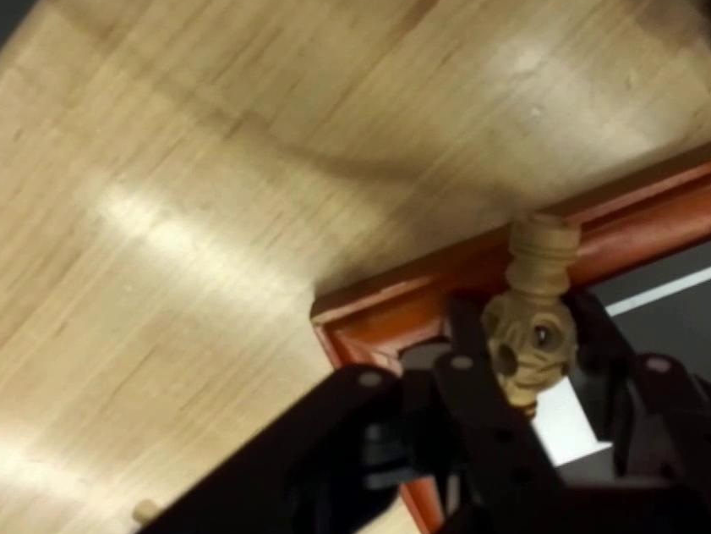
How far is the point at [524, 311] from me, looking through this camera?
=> 15.0 centimetres
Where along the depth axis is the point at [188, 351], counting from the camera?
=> 18.9 centimetres
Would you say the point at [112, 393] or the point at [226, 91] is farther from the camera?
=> The point at [112, 393]
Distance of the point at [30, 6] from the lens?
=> 15.4 centimetres
